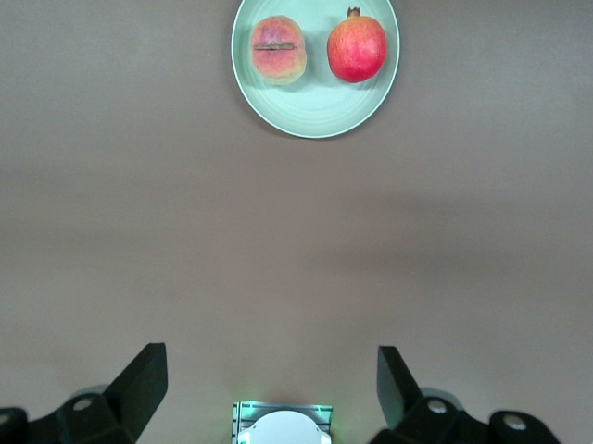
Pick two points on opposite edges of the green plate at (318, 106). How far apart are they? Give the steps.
Actual size: about 22.3 cm
Edge pixels: (233, 68), (396, 68)
Size in the image = 396 - 233 = 163 px
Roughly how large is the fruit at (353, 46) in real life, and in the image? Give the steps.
Actual size: about 7.6 cm
Edge pixels: (332, 32), (382, 65)
Size in the image = sqrt((382 - 332)^2 + (65 - 32)^2) = 60 px
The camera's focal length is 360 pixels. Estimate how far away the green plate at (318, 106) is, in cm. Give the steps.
Distance = focal length * actual size / size in the image = 360 * 22.3 / 163 = 49.3 cm
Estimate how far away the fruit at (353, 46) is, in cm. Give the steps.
Distance = focal length * actual size / size in the image = 360 * 7.6 / 60 = 45.6 cm
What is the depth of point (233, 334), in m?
0.64
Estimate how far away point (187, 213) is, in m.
0.57
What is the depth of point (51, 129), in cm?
52.3
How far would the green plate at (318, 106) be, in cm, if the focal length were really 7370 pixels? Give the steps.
Distance = focal length * actual size / size in the image = 7370 * 22.3 / 163 = 1008.3 cm
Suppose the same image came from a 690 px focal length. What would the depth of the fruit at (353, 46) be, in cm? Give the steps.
Distance = focal length * actual size / size in the image = 690 * 7.6 / 60 = 87.4 cm
